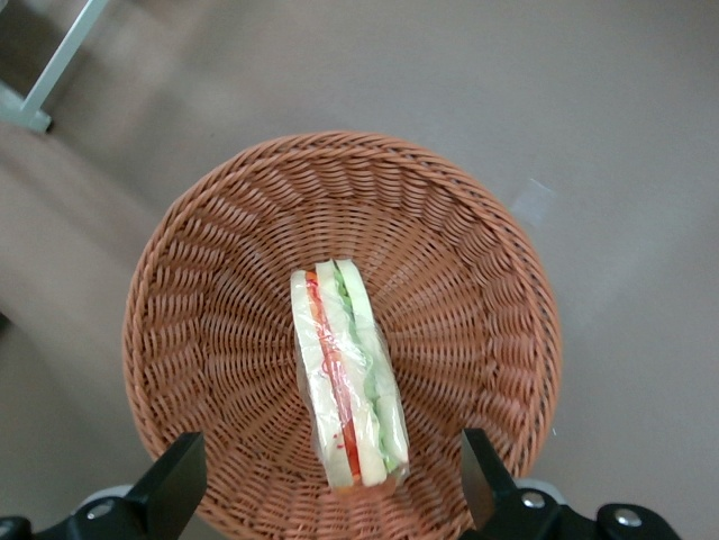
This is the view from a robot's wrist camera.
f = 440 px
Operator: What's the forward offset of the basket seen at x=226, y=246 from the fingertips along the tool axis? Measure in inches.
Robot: 7.0 inches
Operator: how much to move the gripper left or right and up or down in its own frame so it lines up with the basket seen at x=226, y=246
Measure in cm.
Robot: left 9.0 centimeters, then up 4.6 centimeters
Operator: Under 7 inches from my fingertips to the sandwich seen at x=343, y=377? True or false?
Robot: true
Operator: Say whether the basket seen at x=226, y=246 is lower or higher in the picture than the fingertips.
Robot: higher
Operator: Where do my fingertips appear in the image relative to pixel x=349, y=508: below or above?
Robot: above
